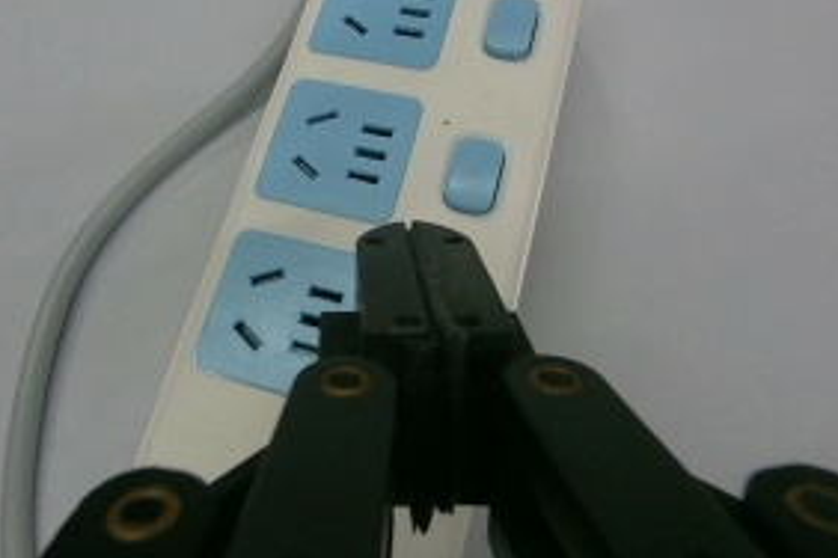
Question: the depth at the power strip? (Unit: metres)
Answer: 0.157 meters.

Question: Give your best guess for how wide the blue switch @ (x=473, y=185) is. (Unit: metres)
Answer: 0.011 meters.

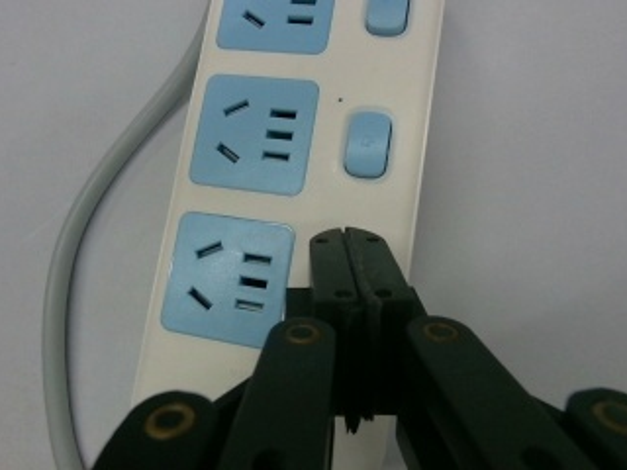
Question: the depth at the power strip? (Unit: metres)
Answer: 0.119 meters.

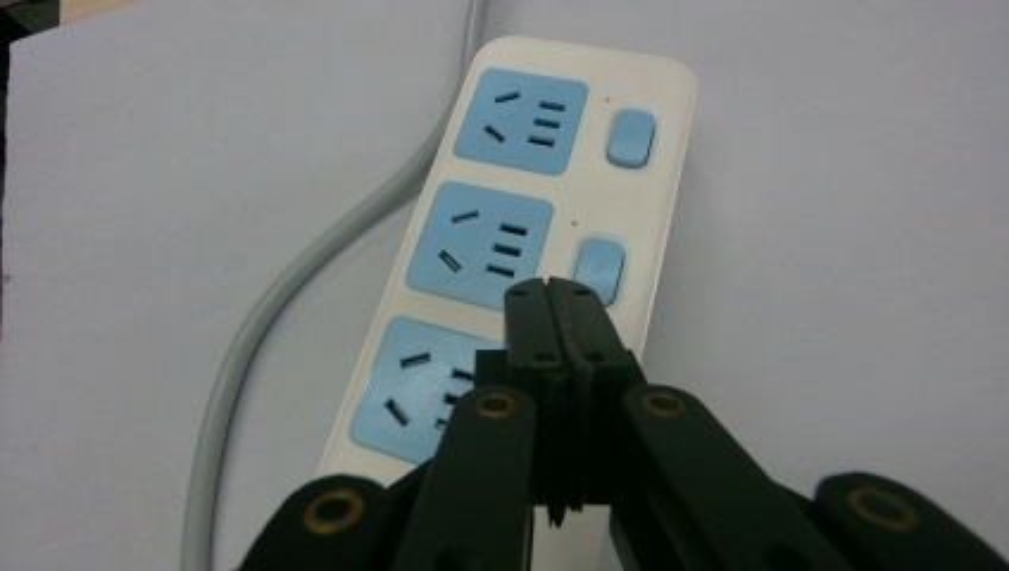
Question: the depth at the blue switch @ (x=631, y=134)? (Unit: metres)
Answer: 0.147 meters.

